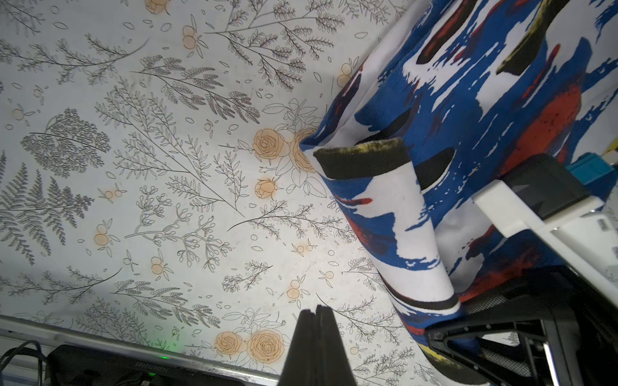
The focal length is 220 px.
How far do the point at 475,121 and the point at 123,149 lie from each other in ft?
1.085

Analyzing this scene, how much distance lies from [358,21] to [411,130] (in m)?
0.102

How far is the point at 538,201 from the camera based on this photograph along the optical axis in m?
0.129

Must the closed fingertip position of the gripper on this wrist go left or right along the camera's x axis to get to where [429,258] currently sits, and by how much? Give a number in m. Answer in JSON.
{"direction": "right", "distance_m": 0.080}

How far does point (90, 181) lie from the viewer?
0.203 metres

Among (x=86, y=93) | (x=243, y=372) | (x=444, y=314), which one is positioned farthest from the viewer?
(x=243, y=372)

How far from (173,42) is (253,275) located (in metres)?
0.214

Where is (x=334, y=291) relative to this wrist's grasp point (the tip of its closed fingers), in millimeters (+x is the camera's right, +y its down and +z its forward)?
(23, 46, 136)

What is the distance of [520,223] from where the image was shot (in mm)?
134

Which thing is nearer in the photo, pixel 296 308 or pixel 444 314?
pixel 444 314

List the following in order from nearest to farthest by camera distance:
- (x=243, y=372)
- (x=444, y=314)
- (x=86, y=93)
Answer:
1. (x=444, y=314)
2. (x=86, y=93)
3. (x=243, y=372)

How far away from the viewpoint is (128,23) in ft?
0.605

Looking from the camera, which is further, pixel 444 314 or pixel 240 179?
pixel 240 179

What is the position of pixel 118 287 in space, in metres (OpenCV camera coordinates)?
(-0.198, 0.089, 0.220)

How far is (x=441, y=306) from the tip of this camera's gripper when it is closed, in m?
0.120

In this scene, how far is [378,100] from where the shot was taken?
0.637 ft

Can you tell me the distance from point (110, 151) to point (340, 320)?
276 mm

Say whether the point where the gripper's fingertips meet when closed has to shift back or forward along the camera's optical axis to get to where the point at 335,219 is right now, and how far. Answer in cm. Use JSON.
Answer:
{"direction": "forward", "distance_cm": 12.3}

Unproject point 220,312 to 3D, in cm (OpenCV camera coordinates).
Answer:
(-9.7, 11.7, 23.0)

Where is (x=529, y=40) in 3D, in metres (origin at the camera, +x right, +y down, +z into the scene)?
(0.192, -0.128, 0.193)

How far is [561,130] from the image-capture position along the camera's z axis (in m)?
0.203

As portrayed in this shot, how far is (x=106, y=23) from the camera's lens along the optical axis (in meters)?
0.184

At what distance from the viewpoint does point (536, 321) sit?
0.133m

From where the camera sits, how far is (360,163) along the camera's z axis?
0.432ft

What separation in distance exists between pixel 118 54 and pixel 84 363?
292mm

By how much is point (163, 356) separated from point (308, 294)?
0.169 metres

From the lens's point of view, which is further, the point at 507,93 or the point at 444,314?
the point at 507,93
